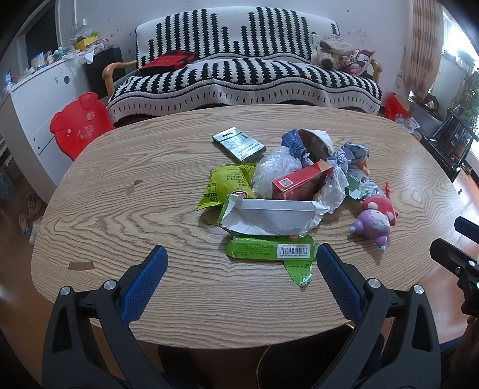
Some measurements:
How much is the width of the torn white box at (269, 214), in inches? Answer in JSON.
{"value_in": 1.6}

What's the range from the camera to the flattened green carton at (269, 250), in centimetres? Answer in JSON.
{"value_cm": 20.5}

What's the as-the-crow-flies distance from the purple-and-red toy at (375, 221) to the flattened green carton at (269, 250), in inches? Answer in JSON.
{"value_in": 5.8}

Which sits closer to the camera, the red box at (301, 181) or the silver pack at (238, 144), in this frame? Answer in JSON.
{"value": "red box"}

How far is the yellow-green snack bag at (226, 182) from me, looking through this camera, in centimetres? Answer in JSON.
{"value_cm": 24.0}

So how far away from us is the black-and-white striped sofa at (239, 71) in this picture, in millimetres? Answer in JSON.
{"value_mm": 750}

